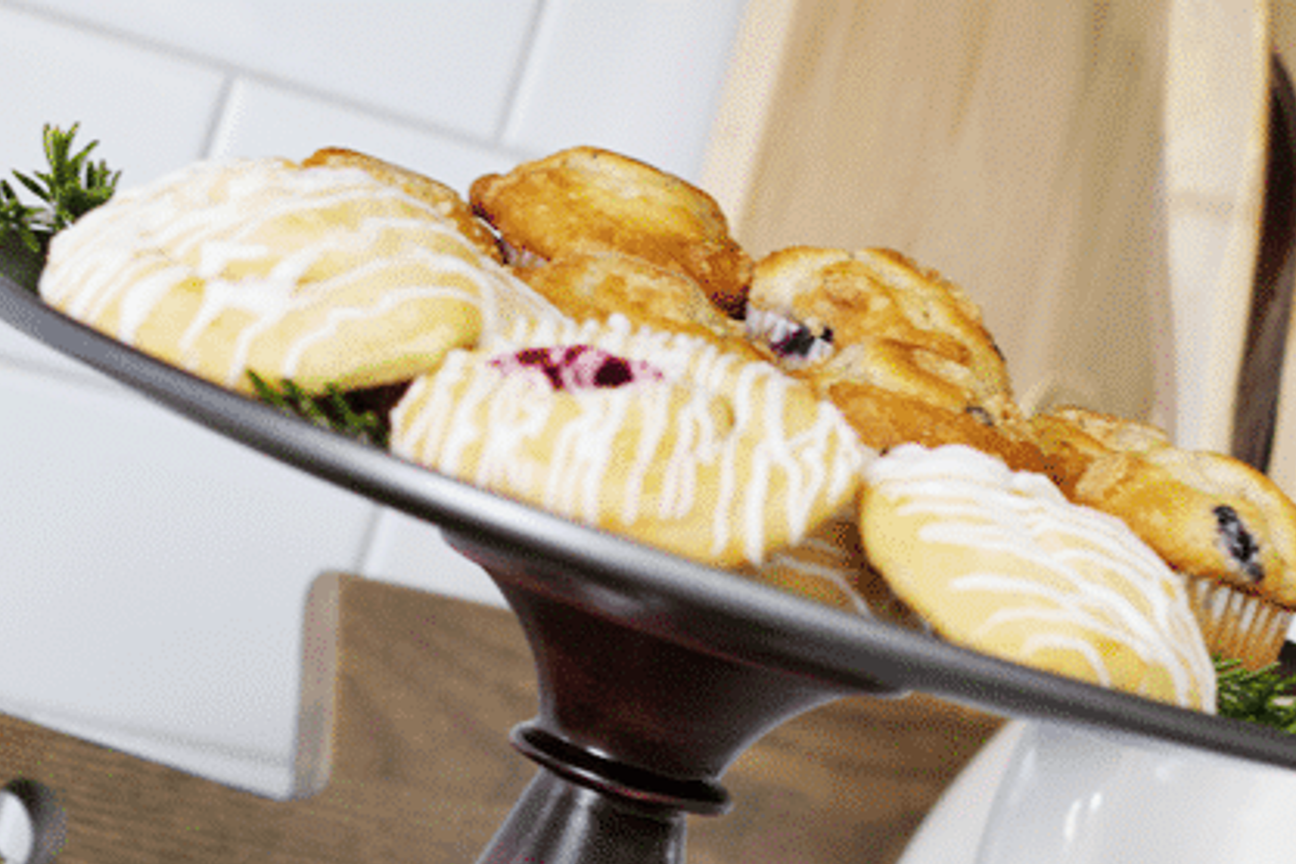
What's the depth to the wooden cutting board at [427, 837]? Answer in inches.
30.3 in

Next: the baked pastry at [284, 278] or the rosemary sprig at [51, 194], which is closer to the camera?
the baked pastry

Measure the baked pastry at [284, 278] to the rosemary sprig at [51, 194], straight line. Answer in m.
0.110 m

